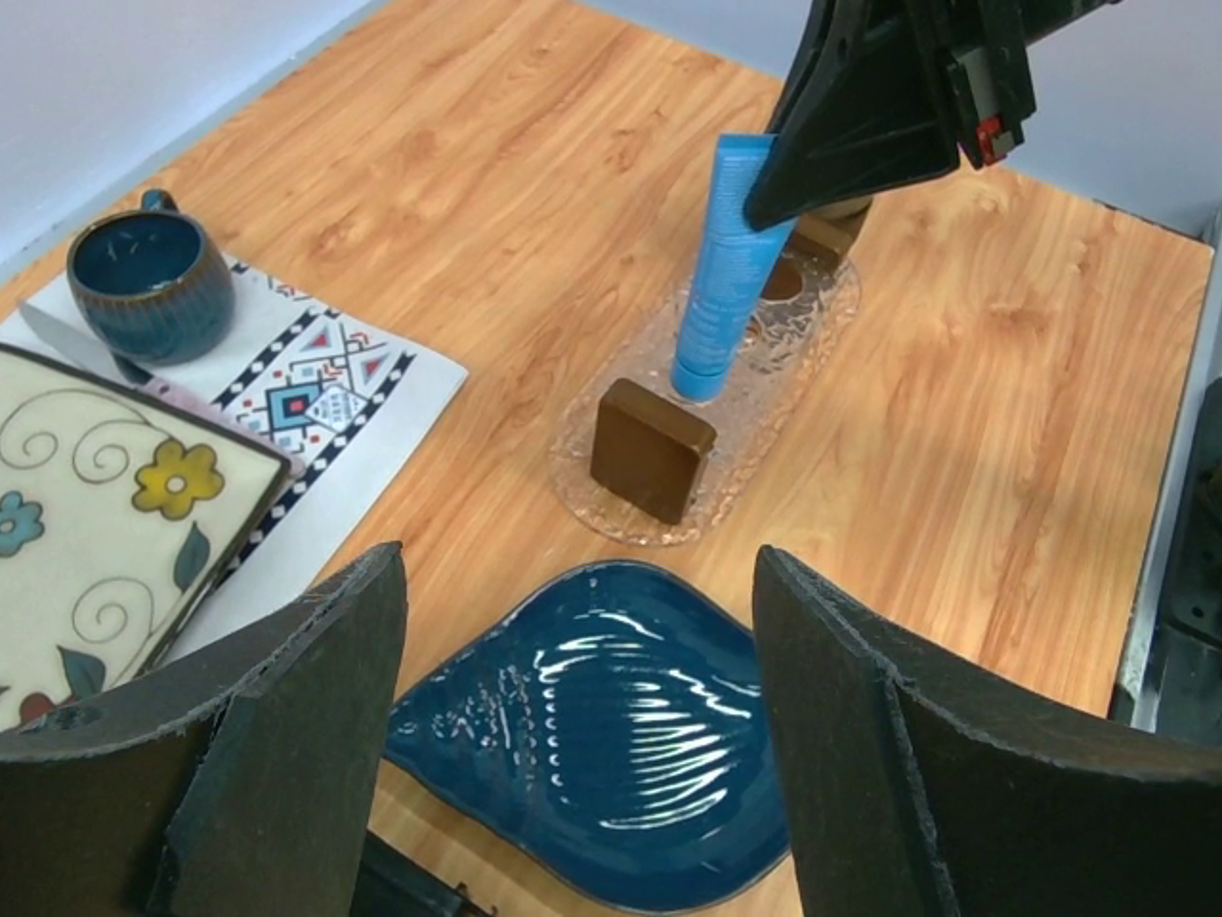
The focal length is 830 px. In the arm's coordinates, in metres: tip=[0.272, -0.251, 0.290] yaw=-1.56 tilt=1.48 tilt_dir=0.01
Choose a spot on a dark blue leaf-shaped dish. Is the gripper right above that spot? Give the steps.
Dark blue leaf-shaped dish: pixel (585, 730)
Going straight down, the gripper lands at: (572, 829)
Offset right in the picture ≈ 0.004 m
Offset up in the picture ≈ 0.044 m
Picture right, in the arm's axes = (cos(yaw), sin(yaw)) = (cos(-1.56), sin(-1.56)) = (0.011, -1.000)
Picture up, in the arm's axes = (-sin(yaw), cos(yaw)) = (1.000, 0.011)
Move = offset right × picture right + offset up × picture up = 0.004 × (0.011, -1.000) + 0.044 × (1.000, 0.011) = (0.044, -0.004) m
Goal = tip + move = (0.272, -0.251) + (0.044, -0.004) = (0.316, -0.255) m
Distance to move = √(0.044² + (-0.004)²) = 0.044 m
Lined up (within 0.02 m)? 0.044 ≥ 0.02, so no
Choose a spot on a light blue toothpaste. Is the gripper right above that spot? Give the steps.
Light blue toothpaste: pixel (736, 258)
Going straight down, the gripper lands at: (572, 829)
Offset right in the picture ≈ 0.065 m
Offset up in the picture ≈ 0.200 m
Picture right, in the arm's axes = (cos(yaw), sin(yaw)) = (cos(-1.56), sin(-1.56)) = (0.011, -1.000)
Picture up, in the arm's axes = (-sin(yaw), cos(yaw)) = (1.000, 0.011)
Move = offset right × picture right + offset up × picture up = 0.065 × (0.011, -1.000) + 0.200 × (1.000, 0.011) = (0.201, -0.063) m
Goal = tip + move = (0.272, -0.251) + (0.201, -0.063) = (0.473, -0.314) m
Distance to move = √(0.201² + (-0.063)²) = 0.211 m
Lined up (within 0.02 m)? 0.211 ≥ 0.02, so no
